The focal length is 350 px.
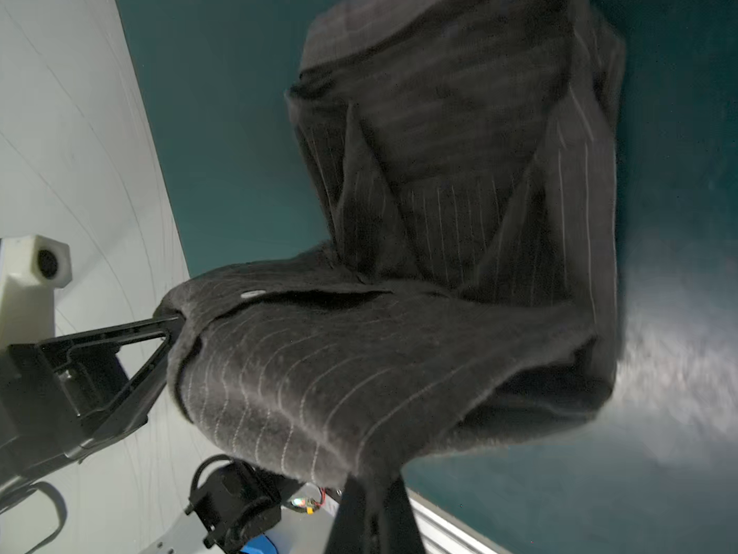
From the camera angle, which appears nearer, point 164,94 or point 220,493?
point 220,493

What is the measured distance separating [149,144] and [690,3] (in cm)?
66.8

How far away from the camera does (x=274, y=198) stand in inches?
15.29

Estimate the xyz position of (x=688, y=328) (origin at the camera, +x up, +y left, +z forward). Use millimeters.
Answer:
(-26, -168, 188)

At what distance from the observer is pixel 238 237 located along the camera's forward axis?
18.14 inches

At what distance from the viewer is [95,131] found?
53.3cm

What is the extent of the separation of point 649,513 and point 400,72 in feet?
1.029

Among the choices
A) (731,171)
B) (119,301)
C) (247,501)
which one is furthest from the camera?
(119,301)

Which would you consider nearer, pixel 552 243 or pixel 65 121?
pixel 552 243

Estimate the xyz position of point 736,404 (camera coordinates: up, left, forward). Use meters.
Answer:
(-0.061, -0.189, 0.184)

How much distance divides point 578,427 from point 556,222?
0.135m

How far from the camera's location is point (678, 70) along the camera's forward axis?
163 millimetres

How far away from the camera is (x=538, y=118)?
0.196 meters

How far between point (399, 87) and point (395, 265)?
11.8 cm

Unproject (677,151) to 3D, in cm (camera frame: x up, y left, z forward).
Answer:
(5.7, -14.8, 17.2)

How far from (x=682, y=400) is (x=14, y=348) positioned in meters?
0.365

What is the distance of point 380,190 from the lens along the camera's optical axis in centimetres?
27.0

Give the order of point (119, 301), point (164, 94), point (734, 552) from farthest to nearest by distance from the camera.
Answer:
point (119, 301) > point (164, 94) > point (734, 552)

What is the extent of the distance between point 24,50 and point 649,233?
2.383 ft

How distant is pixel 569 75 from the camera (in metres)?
0.179

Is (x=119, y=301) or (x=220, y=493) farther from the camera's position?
(x=119, y=301)

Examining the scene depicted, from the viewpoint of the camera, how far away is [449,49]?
0.703 feet

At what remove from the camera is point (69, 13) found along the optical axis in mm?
495
